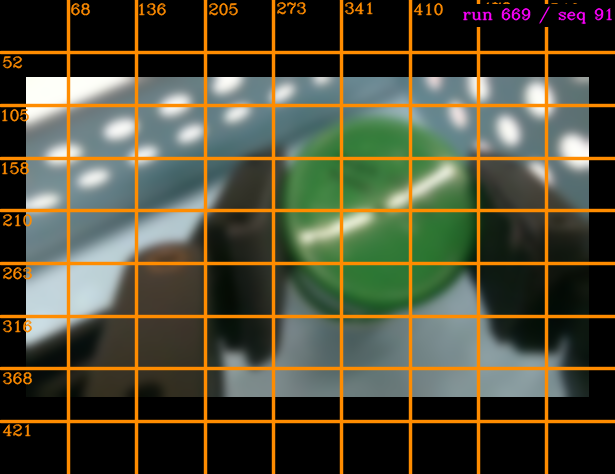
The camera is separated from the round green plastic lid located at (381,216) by nine centimetres.
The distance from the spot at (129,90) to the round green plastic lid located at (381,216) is seven centimetres.
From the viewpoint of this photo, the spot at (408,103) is sixteen centimetres away.
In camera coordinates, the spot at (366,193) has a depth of nine centimetres.
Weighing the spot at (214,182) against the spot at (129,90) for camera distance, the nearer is the spot at (129,90).
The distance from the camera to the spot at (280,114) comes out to fifteen centimetres.
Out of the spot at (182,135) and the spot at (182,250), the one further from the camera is the spot at (182,135).
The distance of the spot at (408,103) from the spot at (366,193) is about nine centimetres.
